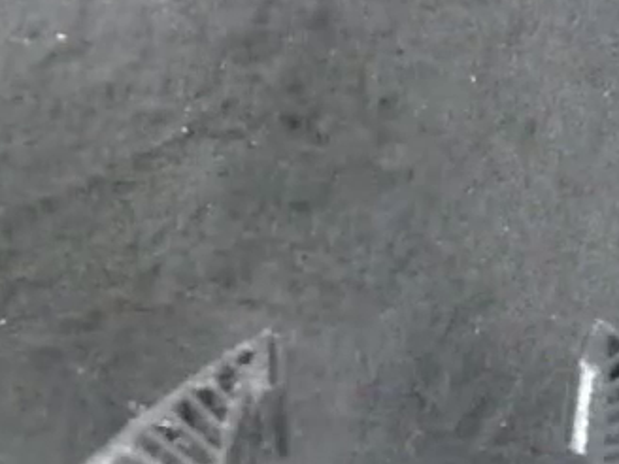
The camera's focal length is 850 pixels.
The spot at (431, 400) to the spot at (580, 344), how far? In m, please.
My estimate is 0.030 metres.
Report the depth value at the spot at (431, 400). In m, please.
Around 0.159 metres.
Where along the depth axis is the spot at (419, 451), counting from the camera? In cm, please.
The depth is 15.7 centimetres.
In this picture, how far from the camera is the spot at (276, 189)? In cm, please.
I'd say 17.0 centimetres.
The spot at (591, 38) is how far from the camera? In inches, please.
I'd say 6.7 inches.
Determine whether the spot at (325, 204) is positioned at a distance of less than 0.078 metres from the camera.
no
